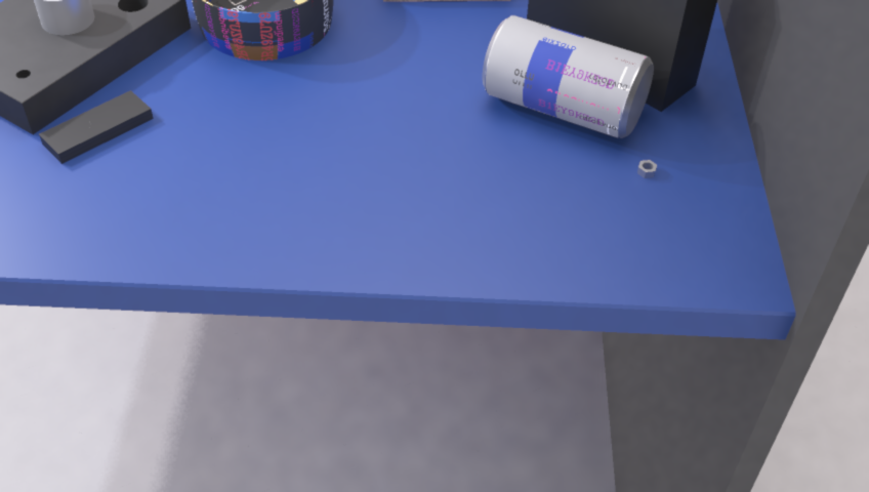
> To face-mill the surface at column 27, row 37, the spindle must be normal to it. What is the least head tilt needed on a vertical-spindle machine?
0 degrees
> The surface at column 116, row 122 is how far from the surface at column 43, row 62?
3 inches
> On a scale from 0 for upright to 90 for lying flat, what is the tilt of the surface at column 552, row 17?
0 degrees
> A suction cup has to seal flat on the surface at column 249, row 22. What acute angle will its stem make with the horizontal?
1 degree
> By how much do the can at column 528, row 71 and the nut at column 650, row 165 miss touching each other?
1 inch
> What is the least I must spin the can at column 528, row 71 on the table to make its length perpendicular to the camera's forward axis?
27 degrees
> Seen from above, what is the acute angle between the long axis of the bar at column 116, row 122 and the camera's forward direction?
46 degrees
